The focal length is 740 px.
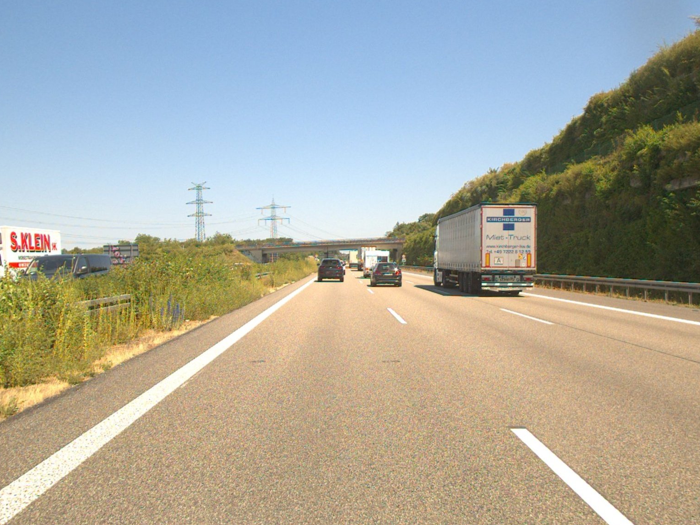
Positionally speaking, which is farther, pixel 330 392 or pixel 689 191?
pixel 689 191

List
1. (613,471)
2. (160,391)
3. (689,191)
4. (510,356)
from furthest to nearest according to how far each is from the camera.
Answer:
(689,191) > (510,356) > (160,391) > (613,471)

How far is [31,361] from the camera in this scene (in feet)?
31.6

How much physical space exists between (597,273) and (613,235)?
2.40m

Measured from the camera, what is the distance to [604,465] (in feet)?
18.5

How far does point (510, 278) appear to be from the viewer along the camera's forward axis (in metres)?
32.4

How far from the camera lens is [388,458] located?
19.4 feet

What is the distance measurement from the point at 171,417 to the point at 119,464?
166 centimetres

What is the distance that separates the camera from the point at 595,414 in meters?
7.52

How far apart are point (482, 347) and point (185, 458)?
28.5 feet

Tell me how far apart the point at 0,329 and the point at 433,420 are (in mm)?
6028

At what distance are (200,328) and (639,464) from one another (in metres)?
12.6

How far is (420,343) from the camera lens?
1409 centimetres

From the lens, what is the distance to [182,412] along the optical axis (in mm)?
7595

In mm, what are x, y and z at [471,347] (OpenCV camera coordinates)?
(2226, 1479, 13619)

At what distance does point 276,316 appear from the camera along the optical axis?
20708 mm

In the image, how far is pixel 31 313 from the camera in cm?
1128

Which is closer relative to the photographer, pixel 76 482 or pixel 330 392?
pixel 76 482

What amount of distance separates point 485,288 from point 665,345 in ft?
68.0

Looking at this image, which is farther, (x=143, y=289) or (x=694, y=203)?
(x=694, y=203)

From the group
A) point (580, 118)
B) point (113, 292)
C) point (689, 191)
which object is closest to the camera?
point (113, 292)

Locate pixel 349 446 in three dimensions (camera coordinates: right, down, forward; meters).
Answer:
(0.00, 1.48, 6.26)

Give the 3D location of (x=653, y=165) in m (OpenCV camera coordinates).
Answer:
(16.12, -4.91, 39.22)
